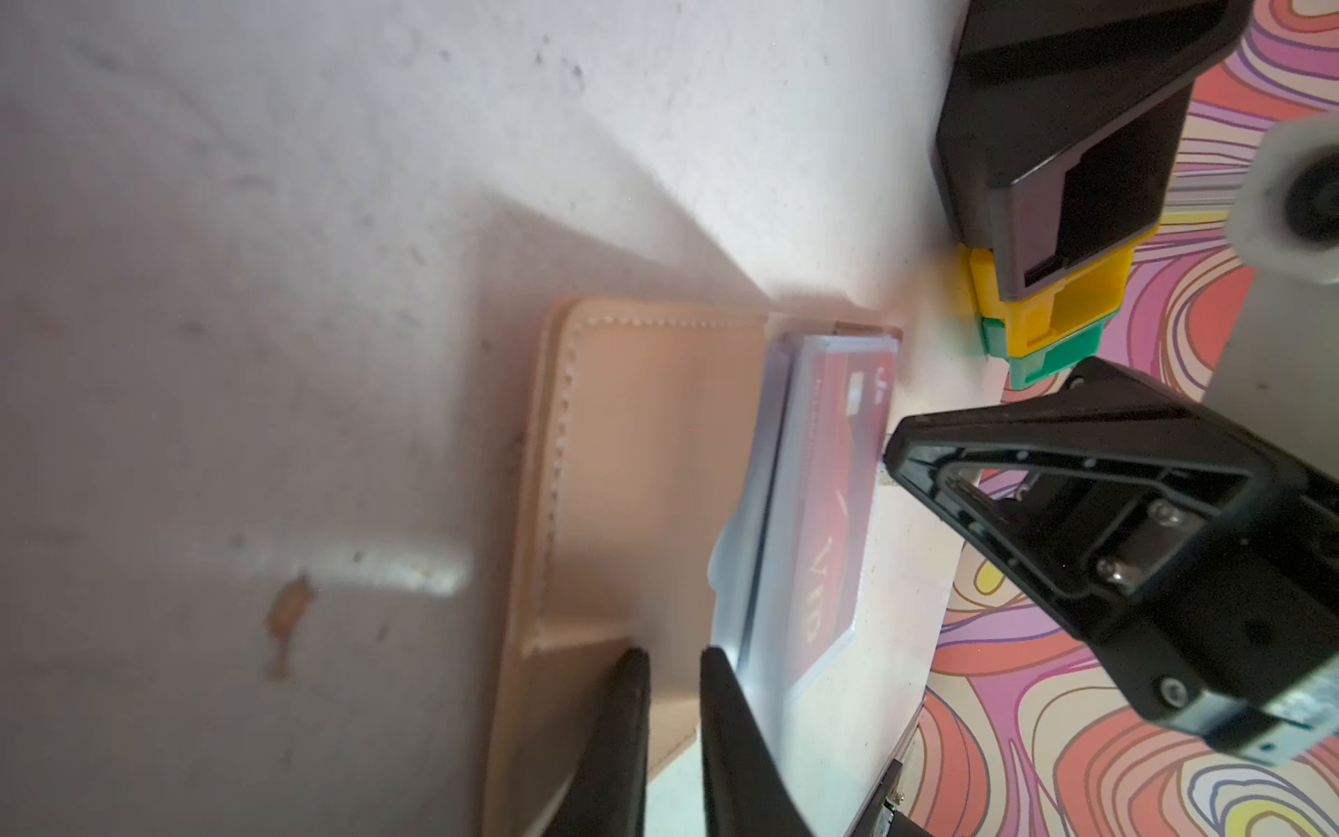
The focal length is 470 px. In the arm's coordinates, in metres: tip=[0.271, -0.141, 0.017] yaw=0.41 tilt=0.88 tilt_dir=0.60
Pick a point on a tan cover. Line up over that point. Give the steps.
Tan cover: at (648, 483)
Going straight down, the gripper lands at: (660, 674)
Error right in the picture ≈ -0.001 m
Error up in the picture ≈ 0.041 m
Picture right, in the arm's axes = (cos(yaw), sin(yaw)) = (cos(0.41), sin(0.41)) = (0.917, 0.399)
Picture up, in the arm's axes = (-sin(yaw), cos(yaw)) = (-0.399, 0.917)
Move = error right × picture right + error up × picture up = -0.001 × (0.917, 0.399) + 0.041 × (-0.399, 0.917) = (-0.017, 0.037) m
Target = tip + move = (0.271, -0.141) + (-0.017, 0.037) = (0.254, -0.104) m
Length of the move = √((-0.017)² + 0.037²) = 0.041 m
Already lined up (within 0.02 m)? 0.041 ≥ 0.02, so no
